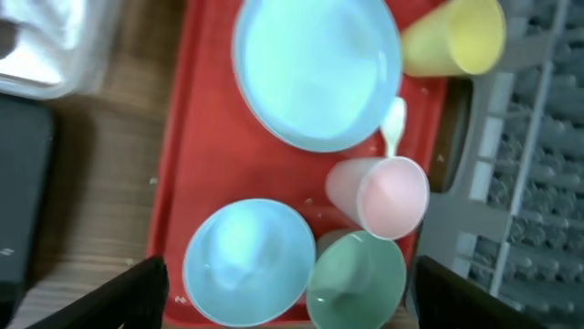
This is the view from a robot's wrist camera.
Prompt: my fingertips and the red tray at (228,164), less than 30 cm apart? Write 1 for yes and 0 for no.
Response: 1

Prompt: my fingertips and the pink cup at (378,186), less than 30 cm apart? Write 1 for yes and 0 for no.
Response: 1

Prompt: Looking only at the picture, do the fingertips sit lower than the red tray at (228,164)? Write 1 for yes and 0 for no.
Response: 1

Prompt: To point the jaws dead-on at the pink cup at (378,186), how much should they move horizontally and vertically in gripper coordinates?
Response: right 9.1 cm; down 8.6 cm

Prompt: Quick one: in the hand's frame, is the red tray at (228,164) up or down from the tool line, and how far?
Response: down 5.6 cm

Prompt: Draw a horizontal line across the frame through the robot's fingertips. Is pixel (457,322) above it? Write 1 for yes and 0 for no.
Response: 0

